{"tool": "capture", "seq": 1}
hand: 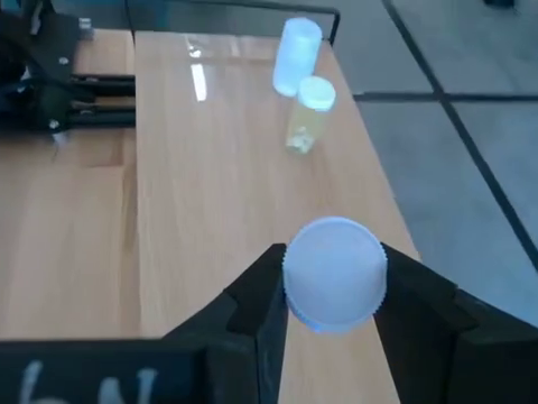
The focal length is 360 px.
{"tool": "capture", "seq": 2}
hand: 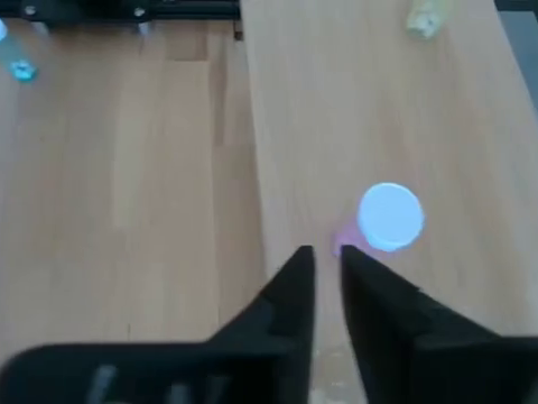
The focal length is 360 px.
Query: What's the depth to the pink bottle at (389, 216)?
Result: 14.3 centimetres.
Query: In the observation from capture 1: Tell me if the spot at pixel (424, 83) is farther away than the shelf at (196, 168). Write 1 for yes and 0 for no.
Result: 1
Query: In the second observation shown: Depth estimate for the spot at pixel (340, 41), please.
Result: 24.6 centimetres.
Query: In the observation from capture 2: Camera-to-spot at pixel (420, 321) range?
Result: 6.0 centimetres.
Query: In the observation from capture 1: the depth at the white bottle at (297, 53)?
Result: 30.2 centimetres.
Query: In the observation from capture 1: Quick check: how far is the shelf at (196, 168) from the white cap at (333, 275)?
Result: 20.6 centimetres.
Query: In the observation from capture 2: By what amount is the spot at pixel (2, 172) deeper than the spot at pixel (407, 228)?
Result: 21.5 centimetres.
